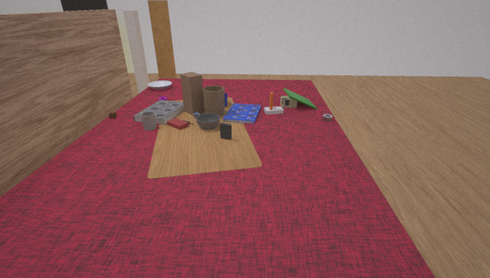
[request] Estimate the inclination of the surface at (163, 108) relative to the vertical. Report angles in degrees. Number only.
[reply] 90
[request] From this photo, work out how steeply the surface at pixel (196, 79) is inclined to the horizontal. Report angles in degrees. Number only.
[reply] 89
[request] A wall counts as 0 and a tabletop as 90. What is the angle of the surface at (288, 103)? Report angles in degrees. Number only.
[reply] 0
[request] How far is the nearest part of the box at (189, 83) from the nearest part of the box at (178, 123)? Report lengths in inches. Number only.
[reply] 3.0
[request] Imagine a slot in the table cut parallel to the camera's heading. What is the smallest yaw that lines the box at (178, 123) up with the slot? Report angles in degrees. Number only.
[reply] 50
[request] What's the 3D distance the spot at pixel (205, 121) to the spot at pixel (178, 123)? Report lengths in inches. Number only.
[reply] 3.9
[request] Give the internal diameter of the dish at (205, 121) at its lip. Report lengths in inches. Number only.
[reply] 3.1
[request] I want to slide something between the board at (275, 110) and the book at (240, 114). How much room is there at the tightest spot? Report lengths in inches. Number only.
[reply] 0.7
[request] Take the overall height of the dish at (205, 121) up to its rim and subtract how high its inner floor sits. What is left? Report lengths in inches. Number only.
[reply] 1.2
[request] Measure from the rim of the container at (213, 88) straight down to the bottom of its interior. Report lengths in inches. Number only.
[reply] 4.0
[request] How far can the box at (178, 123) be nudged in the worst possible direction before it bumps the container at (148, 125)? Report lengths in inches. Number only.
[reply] 1.5
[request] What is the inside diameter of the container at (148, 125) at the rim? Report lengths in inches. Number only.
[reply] 1.6
